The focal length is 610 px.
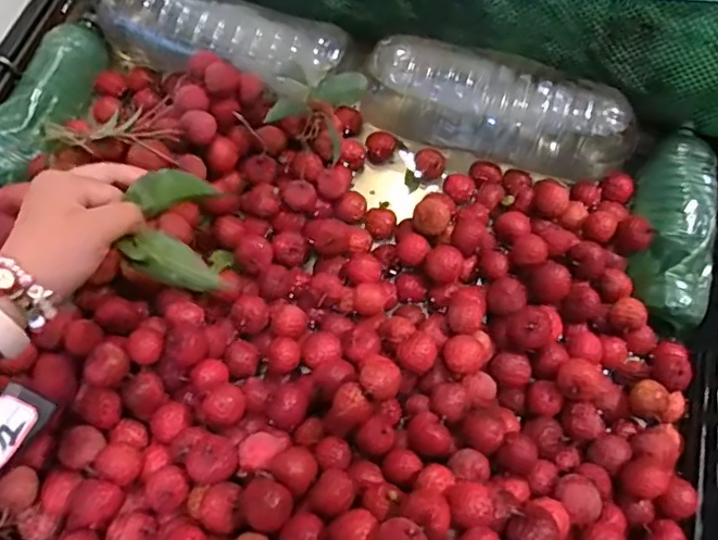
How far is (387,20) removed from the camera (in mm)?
639

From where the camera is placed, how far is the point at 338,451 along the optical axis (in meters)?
0.480

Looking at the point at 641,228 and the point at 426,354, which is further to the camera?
the point at 641,228

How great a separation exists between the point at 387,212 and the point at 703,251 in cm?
29.5

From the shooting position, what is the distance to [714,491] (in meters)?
0.489

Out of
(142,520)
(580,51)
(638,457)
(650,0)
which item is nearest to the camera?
(142,520)

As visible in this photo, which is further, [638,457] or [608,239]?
[608,239]

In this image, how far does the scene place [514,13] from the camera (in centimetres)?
60.0

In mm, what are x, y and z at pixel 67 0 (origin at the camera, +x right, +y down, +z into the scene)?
(-331, -306, 701)

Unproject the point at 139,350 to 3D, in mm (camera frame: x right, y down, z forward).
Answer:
(-181, 66, 506)

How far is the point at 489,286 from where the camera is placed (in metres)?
0.557

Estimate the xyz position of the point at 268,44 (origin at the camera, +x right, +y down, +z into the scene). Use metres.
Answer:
(-0.090, -0.225, 0.611)

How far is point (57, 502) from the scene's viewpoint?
17.79 inches

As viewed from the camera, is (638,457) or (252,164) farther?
(252,164)

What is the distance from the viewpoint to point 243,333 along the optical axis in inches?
21.57

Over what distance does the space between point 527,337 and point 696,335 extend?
0.171 meters

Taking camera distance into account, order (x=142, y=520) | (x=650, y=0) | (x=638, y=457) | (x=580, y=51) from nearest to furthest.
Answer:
(x=142, y=520) → (x=638, y=457) → (x=650, y=0) → (x=580, y=51)

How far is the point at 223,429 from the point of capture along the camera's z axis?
0.500 meters

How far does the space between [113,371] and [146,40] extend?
34.9 centimetres

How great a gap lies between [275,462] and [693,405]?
0.362 m

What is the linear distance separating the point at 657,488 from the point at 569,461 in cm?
6.7

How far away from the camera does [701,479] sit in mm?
496

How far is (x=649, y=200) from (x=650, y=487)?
27.4cm
